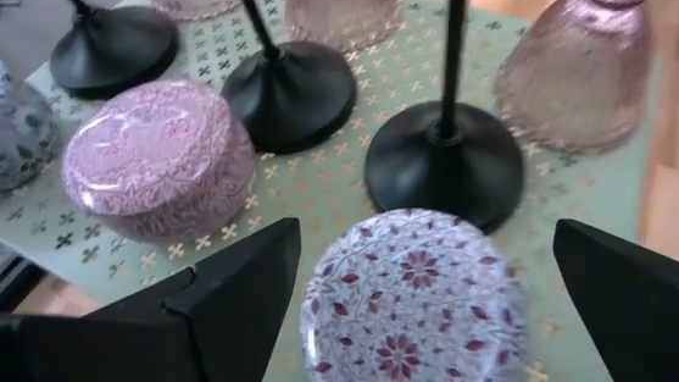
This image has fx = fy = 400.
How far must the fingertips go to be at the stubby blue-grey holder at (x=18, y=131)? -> 19.0 centimetres
